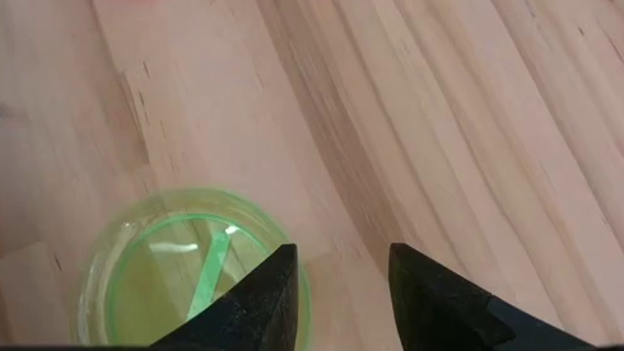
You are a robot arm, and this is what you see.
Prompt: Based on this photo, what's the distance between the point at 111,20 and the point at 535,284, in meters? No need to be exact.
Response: about 0.34 meters

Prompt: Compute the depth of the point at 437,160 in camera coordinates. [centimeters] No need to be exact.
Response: about 27 centimeters

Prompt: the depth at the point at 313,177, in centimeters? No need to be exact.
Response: about 27 centimeters

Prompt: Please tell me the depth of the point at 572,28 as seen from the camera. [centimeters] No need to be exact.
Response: about 27 centimeters

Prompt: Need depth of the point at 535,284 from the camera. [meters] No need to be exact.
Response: about 0.25 meters

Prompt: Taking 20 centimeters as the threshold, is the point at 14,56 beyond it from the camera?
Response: yes

